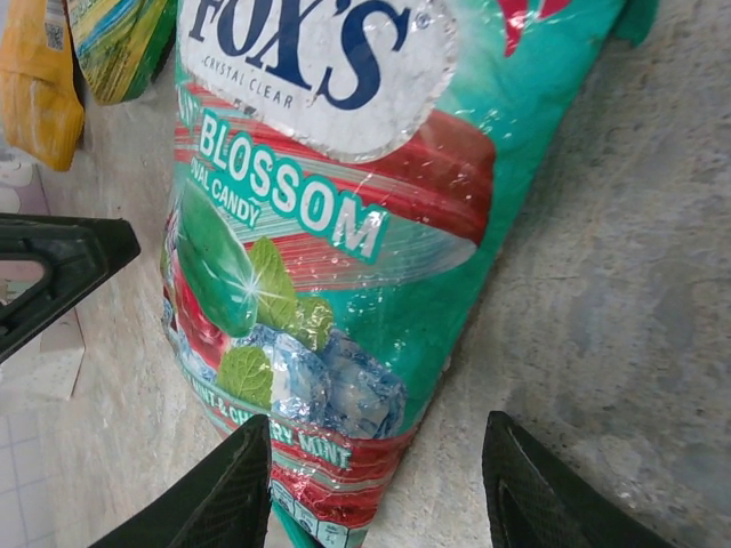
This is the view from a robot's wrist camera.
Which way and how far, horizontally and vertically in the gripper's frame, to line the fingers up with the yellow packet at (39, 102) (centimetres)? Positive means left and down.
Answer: (+22.5, -4.7)
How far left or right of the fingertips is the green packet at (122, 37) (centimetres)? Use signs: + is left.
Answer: +10.4
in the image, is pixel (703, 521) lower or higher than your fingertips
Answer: lower
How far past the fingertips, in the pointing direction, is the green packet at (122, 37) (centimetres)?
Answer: 13.2
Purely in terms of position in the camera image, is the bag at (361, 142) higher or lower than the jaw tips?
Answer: higher
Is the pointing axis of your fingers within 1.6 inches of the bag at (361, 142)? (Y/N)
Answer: N
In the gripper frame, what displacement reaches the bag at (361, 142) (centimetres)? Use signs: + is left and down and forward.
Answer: (+0.4, -5.9, +1.2)
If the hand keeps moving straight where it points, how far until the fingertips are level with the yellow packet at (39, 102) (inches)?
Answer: 9.5
